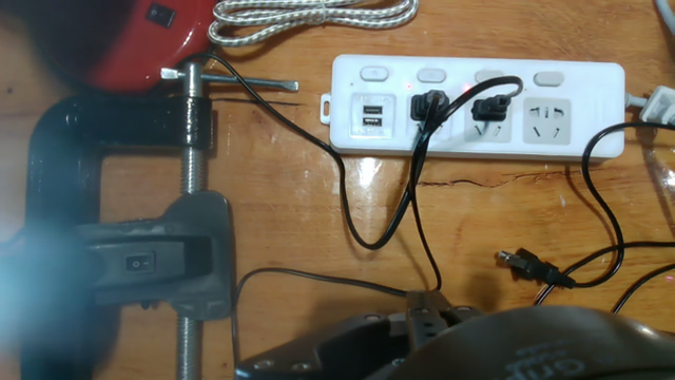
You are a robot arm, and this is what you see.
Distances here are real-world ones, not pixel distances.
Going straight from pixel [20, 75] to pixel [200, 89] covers 15.6 centimetres.
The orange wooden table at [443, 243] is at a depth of 37.3 centimetres.
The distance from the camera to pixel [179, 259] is 33.4 centimetres.
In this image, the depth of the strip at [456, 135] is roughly 34.9 centimetres.
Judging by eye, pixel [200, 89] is 35.7 centimetres from the camera.
